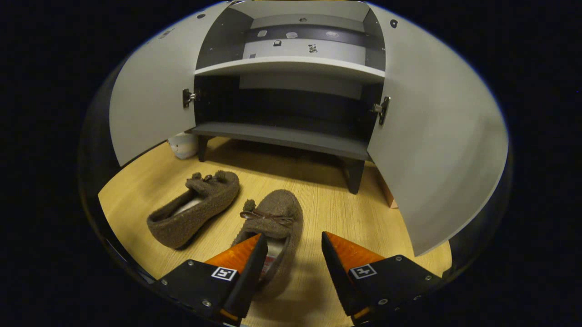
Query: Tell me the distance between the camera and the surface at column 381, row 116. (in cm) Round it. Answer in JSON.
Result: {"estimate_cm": 22}
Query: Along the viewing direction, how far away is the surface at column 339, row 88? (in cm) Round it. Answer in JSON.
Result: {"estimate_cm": 46}
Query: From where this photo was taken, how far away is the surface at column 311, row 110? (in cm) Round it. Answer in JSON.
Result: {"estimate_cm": 55}
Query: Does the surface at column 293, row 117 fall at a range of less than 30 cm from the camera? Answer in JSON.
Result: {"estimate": false}
